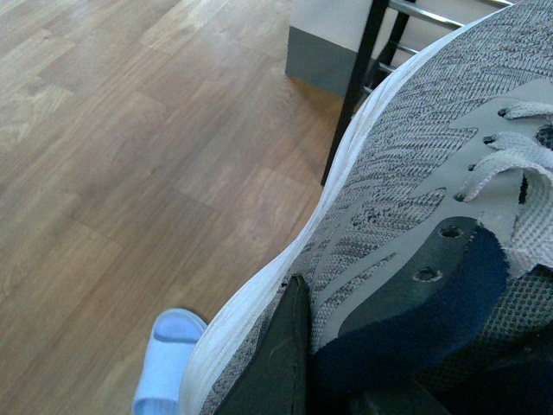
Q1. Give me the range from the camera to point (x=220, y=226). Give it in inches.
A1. 28.6 inches

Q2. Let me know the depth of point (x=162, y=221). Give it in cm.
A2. 72.5 centimeters

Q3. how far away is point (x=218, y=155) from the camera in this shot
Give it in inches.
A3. 32.2 inches

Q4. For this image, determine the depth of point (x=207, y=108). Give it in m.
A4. 0.891 meters

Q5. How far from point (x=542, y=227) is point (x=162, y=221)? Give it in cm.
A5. 72.0 centimeters

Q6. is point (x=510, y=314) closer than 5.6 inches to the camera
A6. yes

